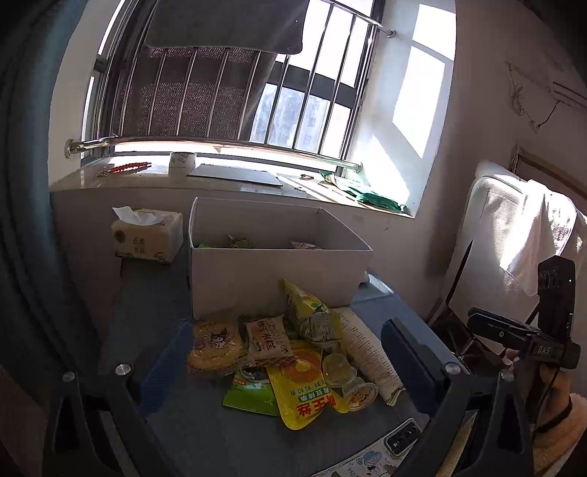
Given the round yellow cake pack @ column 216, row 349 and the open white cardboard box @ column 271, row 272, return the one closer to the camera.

The round yellow cake pack.

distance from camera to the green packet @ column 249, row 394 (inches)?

8.0 in.

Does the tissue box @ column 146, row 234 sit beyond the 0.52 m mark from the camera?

No.

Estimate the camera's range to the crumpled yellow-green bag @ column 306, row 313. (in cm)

26.9 cm.

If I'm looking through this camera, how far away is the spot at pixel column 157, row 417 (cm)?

14.9 cm.

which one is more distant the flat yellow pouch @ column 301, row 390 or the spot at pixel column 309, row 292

The spot at pixel column 309, row 292.

